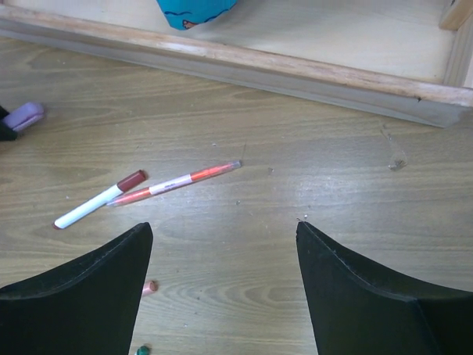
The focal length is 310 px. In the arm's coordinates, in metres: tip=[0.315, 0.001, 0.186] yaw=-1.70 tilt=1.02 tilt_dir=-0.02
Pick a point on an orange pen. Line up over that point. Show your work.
Orange pen: at (178, 181)
Going straight down, the gripper lands at: (259, 230)
Error right in the picture ≈ -0.085 m
Error up in the picture ≈ 0.052 m
Picture right, in the arm's axes = (cos(yaw), sin(yaw)) = (cos(-1.70), sin(-1.70)) = (-0.129, -0.992)
Picture up, in the arm's axes = (-sin(yaw), cos(yaw)) = (0.992, -0.129)
Move = error right × picture right + error up × picture up = -0.085 × (-0.129, -0.992) + 0.052 × (0.992, -0.129) = (0.063, 0.078) m
Target = tip + move = (0.315, 0.001) + (0.063, 0.078) = (0.378, 0.079) m
Distance to move = √(0.063² + 0.078²) = 0.100 m
Lined up before moving (within 0.02 m)? 0.100 ≥ 0.02, so no
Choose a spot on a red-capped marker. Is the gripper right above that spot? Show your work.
Red-capped marker: at (100, 200)
Going straight down, the gripper lands at: (259, 230)
Error right in the picture ≈ -0.177 m
Error up in the picture ≈ 0.034 m
Picture right, in the arm's axes = (cos(yaw), sin(yaw)) = (cos(-1.70), sin(-1.70)) = (-0.129, -0.992)
Picture up, in the arm's axes = (-sin(yaw), cos(yaw)) = (0.992, -0.129)
Move = error right × picture right + error up × picture up = -0.177 × (-0.129, -0.992) + 0.034 × (0.992, -0.129) = (0.057, 0.171) m
Target = tip + move = (0.315, 0.001) + (0.057, 0.171) = (0.372, 0.172) m
Distance to move = √(0.057² + 0.171²) = 0.180 m
Lined up (within 0.02 m)? 0.180 ≥ 0.02, so no
